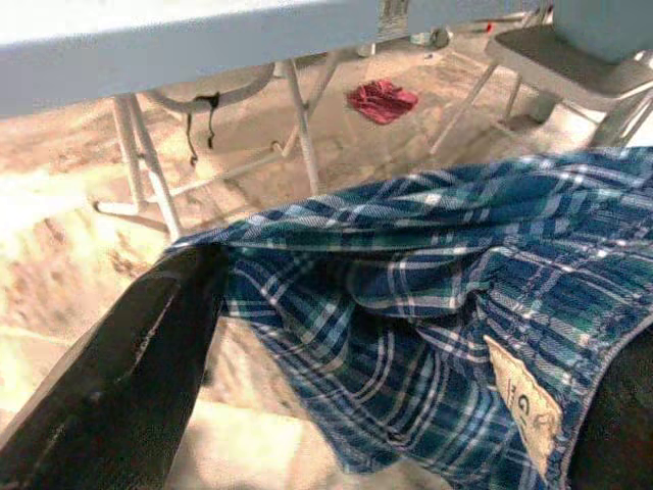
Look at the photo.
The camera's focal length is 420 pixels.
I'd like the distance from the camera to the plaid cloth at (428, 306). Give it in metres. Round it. ~0.11 m
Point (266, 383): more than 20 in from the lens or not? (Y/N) Y
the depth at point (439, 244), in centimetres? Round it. ~10 cm
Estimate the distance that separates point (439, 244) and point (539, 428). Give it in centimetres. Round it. ~5 cm
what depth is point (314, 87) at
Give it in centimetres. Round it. ~84 cm
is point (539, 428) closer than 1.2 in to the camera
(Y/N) N
